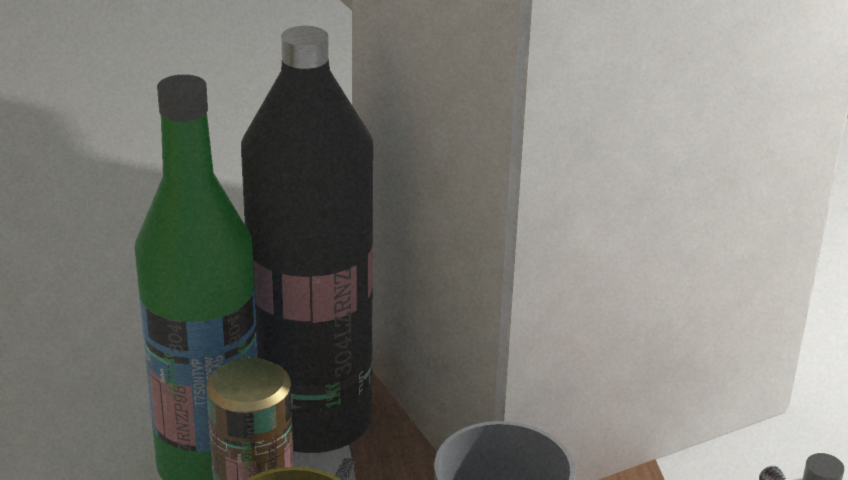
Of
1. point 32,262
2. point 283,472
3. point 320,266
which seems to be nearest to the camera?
point 283,472

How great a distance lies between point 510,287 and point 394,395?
23.6cm

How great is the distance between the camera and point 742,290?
1.036 meters

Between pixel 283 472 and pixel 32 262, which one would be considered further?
pixel 32 262

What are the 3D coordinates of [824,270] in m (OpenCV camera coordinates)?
(0.349, 0.027, 1.299)

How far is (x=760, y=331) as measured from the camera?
1069 millimetres

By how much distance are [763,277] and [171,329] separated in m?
0.408

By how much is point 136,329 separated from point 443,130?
382mm

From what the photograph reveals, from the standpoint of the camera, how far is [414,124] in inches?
38.75

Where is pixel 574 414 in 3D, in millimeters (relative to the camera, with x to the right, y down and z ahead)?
(103, 119, 1016)

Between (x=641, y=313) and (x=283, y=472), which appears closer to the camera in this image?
(x=283, y=472)

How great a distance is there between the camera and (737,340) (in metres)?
1.061

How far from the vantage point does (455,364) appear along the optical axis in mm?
1019

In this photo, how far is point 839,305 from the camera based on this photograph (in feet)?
4.116

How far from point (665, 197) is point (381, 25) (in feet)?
0.722

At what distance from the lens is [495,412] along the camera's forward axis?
3.220 ft

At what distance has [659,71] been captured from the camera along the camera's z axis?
2.933 feet

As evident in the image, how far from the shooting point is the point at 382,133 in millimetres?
1035

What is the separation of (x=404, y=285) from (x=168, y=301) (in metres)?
0.186

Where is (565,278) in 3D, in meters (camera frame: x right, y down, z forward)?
(0.090, 0.024, 0.945)

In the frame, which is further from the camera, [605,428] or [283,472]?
[605,428]

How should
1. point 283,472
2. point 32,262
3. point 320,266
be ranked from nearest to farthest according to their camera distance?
point 283,472 < point 320,266 < point 32,262

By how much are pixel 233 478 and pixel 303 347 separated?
117mm
